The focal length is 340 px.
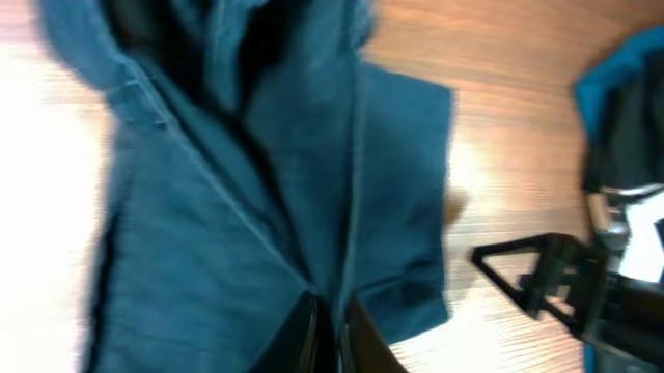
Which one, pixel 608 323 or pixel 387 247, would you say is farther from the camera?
pixel 387 247

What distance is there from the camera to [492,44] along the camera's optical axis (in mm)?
385

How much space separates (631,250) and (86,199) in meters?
0.415

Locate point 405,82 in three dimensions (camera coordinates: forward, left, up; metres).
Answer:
(0.344, -0.073, 0.108)

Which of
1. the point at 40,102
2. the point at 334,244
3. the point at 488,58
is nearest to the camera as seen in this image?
the point at 40,102

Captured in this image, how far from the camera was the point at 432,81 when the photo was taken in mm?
356

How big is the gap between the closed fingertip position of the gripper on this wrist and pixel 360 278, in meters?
0.245

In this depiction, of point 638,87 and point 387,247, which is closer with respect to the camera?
point 387,247

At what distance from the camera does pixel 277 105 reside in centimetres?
29.8

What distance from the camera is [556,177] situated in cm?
43.1

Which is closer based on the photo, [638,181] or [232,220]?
[232,220]

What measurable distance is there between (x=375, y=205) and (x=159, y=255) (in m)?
0.197

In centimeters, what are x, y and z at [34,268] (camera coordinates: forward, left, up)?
(23.8, 21.3, -5.8)

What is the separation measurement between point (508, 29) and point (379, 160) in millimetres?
233

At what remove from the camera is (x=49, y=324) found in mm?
242

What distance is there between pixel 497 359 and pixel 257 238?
1.079ft

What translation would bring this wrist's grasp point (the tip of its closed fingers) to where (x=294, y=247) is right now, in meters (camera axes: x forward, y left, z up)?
(0.206, 0.034, -0.020)

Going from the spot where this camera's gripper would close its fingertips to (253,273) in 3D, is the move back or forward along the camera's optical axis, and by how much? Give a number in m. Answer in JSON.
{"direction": "forward", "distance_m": 0.199}

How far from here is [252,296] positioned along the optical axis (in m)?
0.294

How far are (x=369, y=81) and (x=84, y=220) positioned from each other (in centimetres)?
26.8

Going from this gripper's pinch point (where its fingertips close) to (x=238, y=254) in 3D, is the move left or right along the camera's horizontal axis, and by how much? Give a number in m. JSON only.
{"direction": "left", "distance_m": 0.081}

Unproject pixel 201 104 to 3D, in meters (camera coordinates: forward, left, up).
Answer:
(0.270, 0.106, 0.067)

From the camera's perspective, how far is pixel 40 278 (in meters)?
0.239

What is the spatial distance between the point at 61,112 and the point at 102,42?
0.058 meters

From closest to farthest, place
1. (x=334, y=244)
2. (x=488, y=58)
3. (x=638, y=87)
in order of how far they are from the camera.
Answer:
(x=334, y=244)
(x=488, y=58)
(x=638, y=87)

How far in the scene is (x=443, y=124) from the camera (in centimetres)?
36.3

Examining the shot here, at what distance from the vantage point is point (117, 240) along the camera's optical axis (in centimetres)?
25.6
